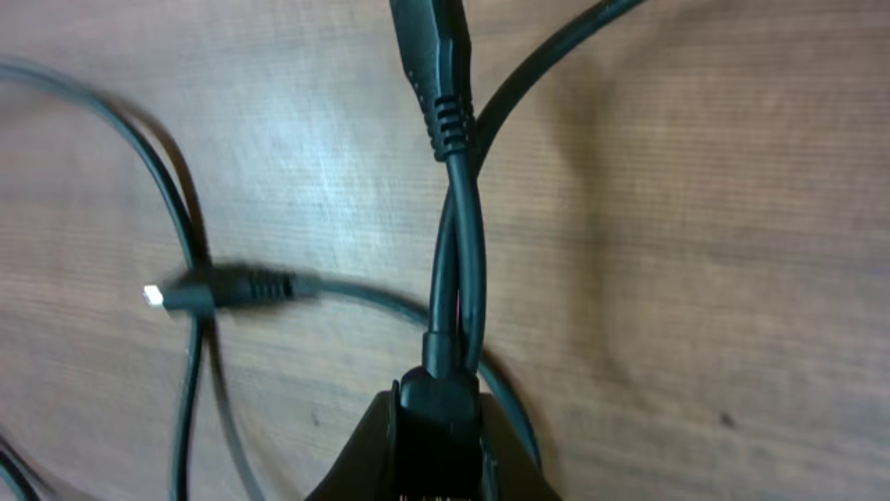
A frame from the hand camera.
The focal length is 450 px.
In this image, the depth of the black plug @ (449, 109) is roughly 80 millimetres.
To grasp the small plug @ (230, 285), the gripper must open about 16 millimetres.
